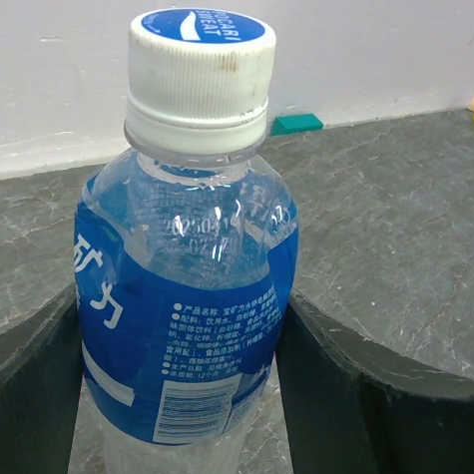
In this image, is the capped bottle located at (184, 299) less than 2.6 cm from the tips of the fingers? -> no
